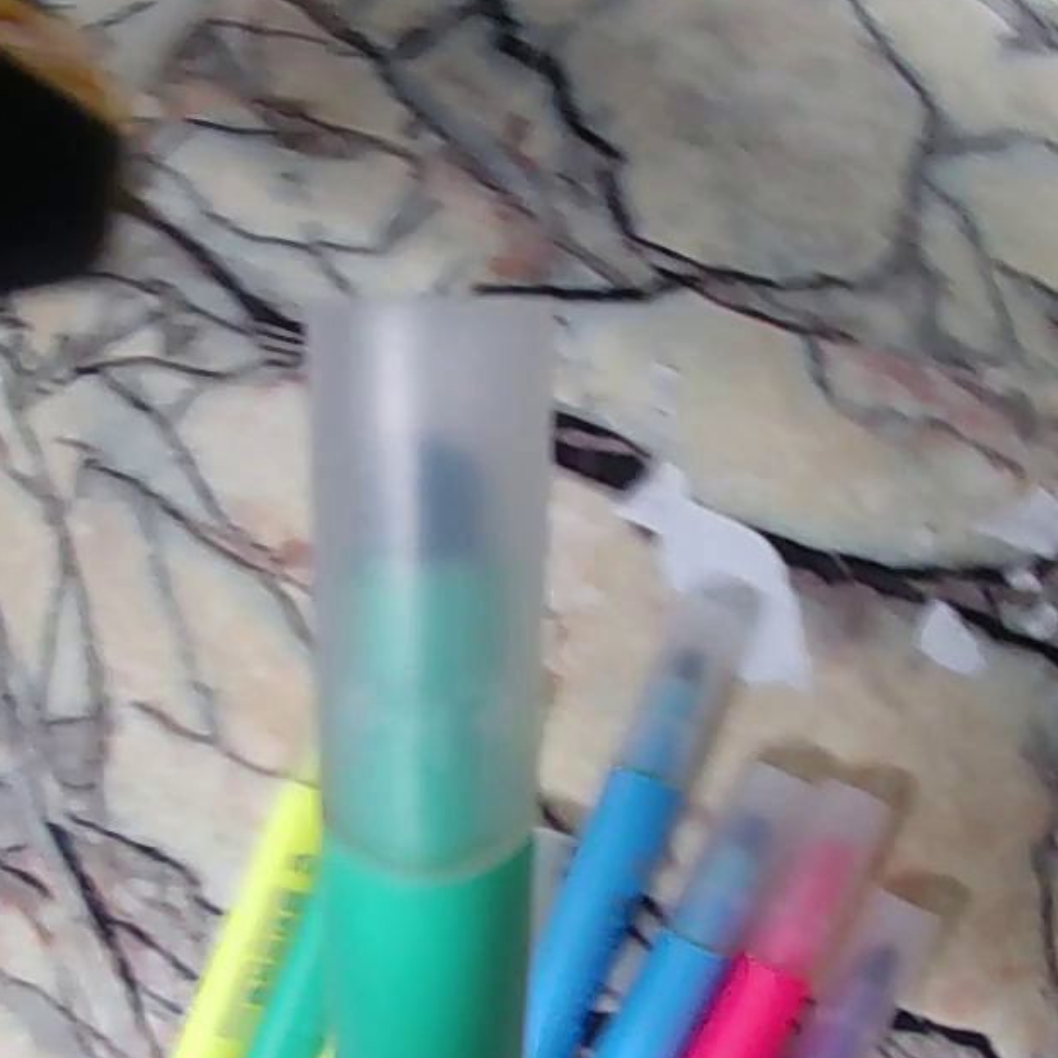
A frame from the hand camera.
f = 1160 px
Which side of the purple pen at (891,936) do I nudge, left or right, so it ends up closer to the middle of the image?
1. left
2. right
Answer: 2
Looking from the camera, on which side of the translucent pen cap at (430,391) would you fail to find the pink pen at (740,1038), right or left?
1. right
2. left
Answer: 2
Someone facing the camera is told to glance toward the pink pen at (740,1038). With 12 o'clock straight ahead, should they glance nearer 3 o'clock or 9 o'clock?
1. 3 o'clock
2. 9 o'clock
Answer: 2
In a mirror-image copy of this picture, where would the translucent pen cap at (430,391) be relative to the purple pen at (891,936): right or left?
1. right
2. left
Answer: 1
